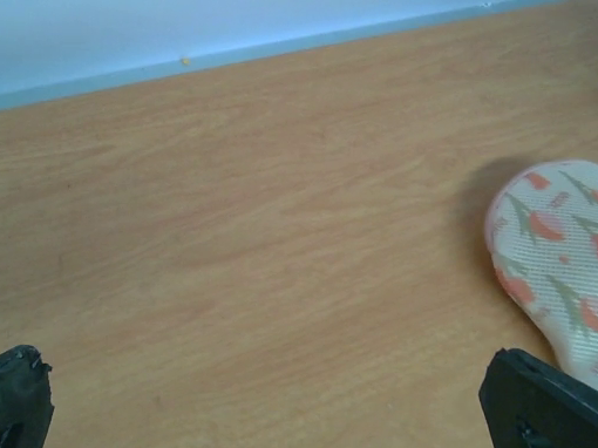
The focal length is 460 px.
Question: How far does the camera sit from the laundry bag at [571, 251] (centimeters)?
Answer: 35.3

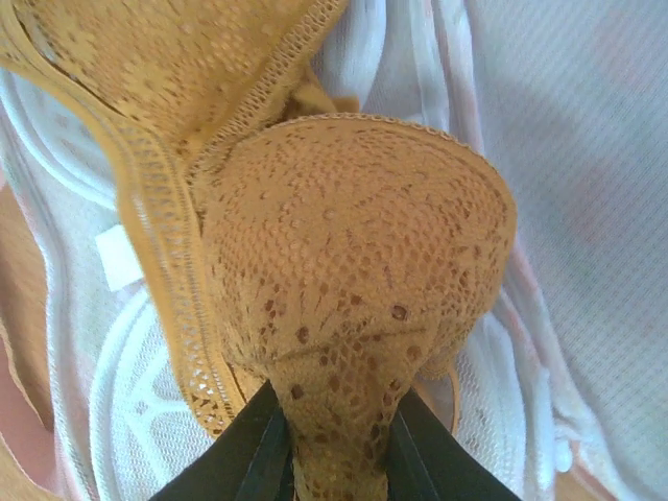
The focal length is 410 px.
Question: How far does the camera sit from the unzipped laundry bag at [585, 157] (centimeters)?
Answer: 13.5

